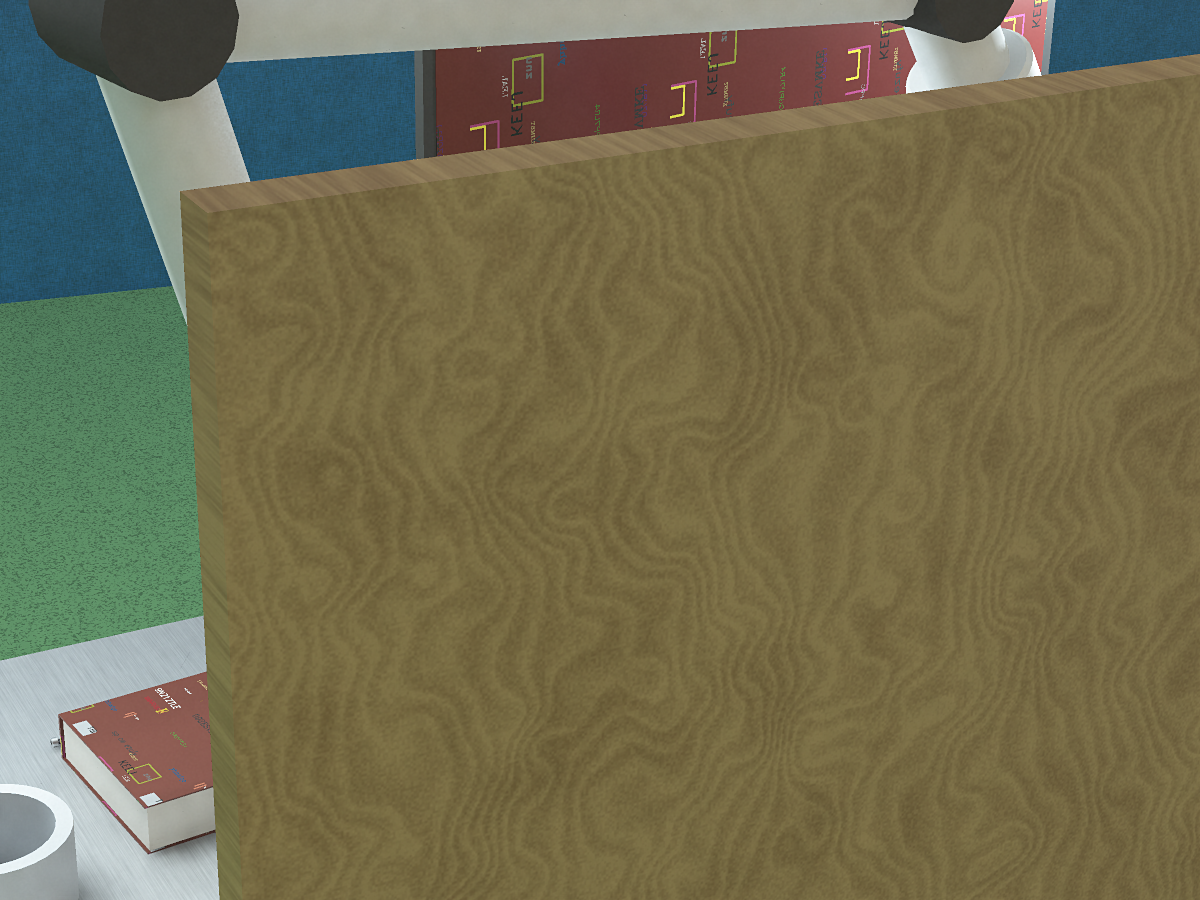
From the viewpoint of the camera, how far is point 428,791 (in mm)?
672

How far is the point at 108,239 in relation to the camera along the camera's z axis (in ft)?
14.93

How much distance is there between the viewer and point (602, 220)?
2.069ft

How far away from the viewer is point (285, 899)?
661mm

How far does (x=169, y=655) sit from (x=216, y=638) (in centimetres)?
97.6

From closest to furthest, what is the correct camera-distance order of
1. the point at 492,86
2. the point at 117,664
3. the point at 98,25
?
1. the point at 98,25
2. the point at 492,86
3. the point at 117,664

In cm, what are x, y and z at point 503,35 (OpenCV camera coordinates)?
(-4.5, -19.4, 109.0)

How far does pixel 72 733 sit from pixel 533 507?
856 mm

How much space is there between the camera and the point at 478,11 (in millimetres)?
1070

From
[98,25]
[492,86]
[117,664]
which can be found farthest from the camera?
[117,664]

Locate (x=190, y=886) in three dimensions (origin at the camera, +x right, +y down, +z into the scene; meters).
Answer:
(-0.235, 0.250, 1.333)

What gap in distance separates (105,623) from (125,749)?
1.96 metres

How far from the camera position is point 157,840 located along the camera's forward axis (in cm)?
136.5

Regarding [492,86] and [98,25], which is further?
[492,86]

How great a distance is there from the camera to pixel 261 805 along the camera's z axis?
0.65m

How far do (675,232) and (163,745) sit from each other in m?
0.85

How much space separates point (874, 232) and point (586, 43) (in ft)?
2.47

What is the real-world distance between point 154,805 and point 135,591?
2.11 meters

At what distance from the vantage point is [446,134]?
1.35m

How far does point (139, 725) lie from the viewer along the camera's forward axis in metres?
1.44

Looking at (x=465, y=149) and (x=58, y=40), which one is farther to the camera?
(x=465, y=149)

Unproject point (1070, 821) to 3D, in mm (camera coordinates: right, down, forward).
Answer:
(165, 131, 817)

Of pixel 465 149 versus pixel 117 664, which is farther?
pixel 117 664
